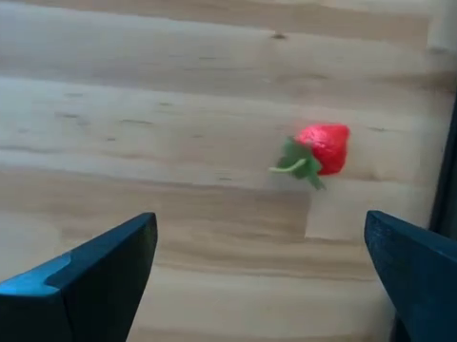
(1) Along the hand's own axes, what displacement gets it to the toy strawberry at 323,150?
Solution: 43 mm to the right, 4 mm up and 80 mm forward in the hand's frame.
